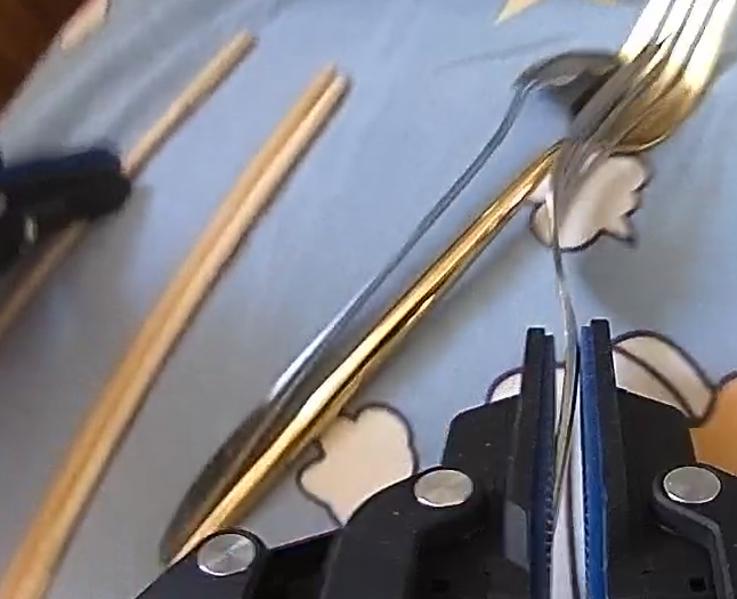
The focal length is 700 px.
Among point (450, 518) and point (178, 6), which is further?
point (178, 6)

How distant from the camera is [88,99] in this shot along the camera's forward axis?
272 millimetres

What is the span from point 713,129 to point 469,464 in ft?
0.341

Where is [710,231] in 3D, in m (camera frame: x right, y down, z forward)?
(0.072, -0.013, 0.135)

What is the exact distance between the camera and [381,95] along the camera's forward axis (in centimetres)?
19.9

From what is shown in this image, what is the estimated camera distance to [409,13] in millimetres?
212

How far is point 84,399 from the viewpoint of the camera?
0.642 feet

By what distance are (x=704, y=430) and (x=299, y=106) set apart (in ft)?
0.487

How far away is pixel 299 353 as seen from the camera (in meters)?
0.168

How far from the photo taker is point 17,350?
0.223 meters

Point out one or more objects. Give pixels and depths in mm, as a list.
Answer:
- silver fork (580, 160): 157 mm

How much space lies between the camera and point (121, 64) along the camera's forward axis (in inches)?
10.78

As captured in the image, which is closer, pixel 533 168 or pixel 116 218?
pixel 533 168

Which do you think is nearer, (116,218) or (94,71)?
(116,218)

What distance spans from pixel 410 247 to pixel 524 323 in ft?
0.119

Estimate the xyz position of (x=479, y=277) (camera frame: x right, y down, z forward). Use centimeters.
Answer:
(2.5, -0.5, 15.6)

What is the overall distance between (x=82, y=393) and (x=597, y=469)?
16.0 centimetres

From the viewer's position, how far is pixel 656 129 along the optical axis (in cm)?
15.2
